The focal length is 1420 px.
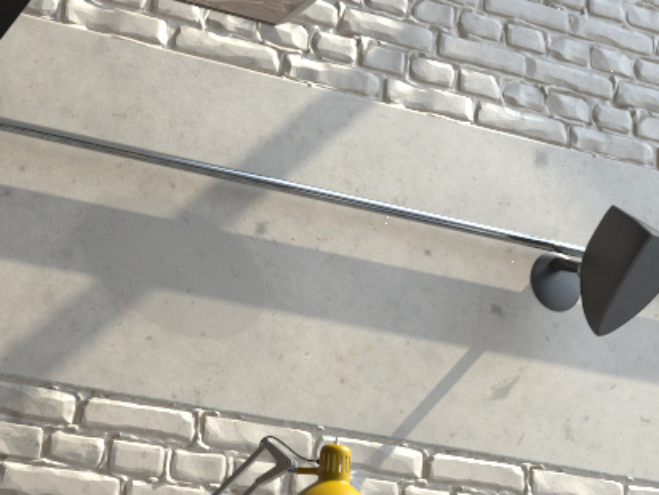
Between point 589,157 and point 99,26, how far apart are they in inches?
51.9

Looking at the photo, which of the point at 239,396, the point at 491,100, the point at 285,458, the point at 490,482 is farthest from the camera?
the point at 491,100

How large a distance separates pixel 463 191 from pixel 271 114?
52 cm

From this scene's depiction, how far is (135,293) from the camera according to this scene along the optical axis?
306 centimetres

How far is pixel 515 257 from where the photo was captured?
11.5 ft

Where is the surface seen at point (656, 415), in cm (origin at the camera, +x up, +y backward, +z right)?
(-40, -360, 79)

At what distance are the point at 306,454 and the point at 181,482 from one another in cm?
29

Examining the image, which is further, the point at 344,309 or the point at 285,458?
the point at 344,309

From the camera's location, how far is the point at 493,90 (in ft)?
11.8

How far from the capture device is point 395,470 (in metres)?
3.26

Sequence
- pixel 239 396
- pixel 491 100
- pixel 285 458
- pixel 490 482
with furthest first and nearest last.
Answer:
pixel 491 100 → pixel 490 482 → pixel 239 396 → pixel 285 458

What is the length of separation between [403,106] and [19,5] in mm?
1299

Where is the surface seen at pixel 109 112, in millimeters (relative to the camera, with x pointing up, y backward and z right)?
(295, -3106, -487)

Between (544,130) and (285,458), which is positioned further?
(544,130)

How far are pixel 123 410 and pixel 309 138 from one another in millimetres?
773

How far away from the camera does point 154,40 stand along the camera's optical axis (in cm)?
319

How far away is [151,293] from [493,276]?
872 mm

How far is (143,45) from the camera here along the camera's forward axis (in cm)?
317

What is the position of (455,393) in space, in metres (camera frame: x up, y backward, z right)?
(-0.33, -3.37, 0.28)

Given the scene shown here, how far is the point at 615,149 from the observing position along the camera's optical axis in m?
3.72

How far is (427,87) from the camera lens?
3.51 m

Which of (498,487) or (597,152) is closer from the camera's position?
(498,487)

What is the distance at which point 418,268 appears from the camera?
11.1ft
